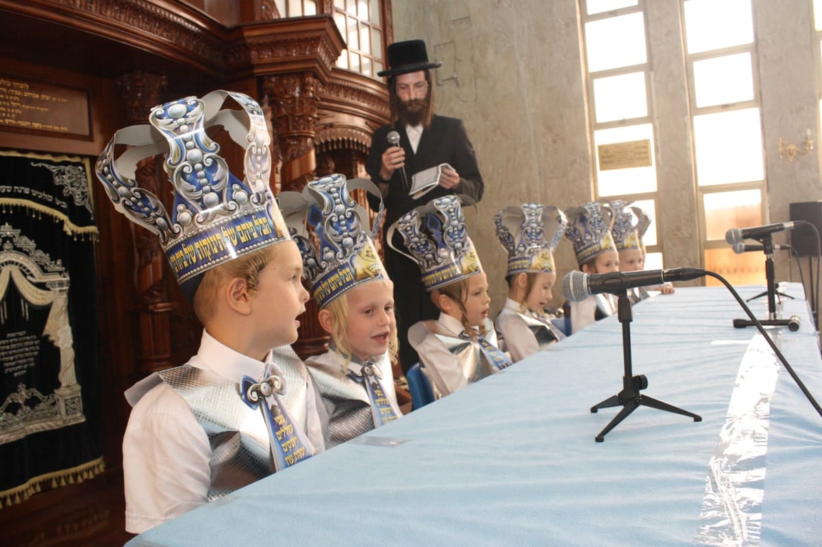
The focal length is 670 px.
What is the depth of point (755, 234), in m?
2.76
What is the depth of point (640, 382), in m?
1.39
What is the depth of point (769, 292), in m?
2.68
